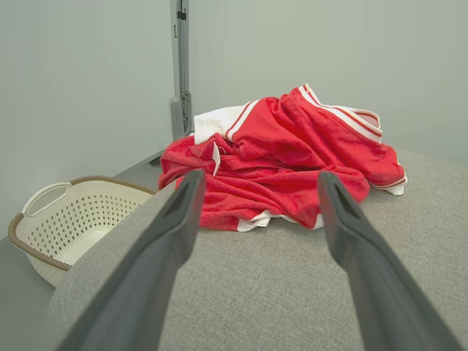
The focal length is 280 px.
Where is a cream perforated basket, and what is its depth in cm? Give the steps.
Pixel: (55, 231)
Edge pixels: (27, 256), (111, 178)
Size in the image = √((111 − 27)² + (256 − 178)²) = 115 px
Actual size ≈ 24.3 cm
Depth = focal length × actual size / size in the image = 280 × 24.3 / 115 = 59.2 cm
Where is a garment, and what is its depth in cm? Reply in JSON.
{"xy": [264, 144], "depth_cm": 32.1}
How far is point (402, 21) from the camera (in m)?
0.67
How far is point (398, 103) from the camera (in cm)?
74.8
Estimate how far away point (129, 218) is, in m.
0.32
